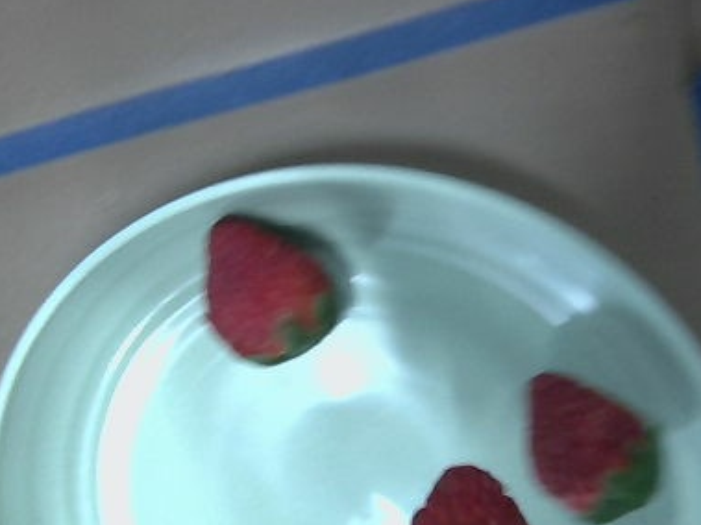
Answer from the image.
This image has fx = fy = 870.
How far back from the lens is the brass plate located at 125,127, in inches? no brass plate visible
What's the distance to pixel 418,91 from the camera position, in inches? 8.6 inches
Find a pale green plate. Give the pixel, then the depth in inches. 215,518, 9.5 inches
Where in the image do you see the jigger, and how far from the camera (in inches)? no jigger in view
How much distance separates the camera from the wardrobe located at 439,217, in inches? not found
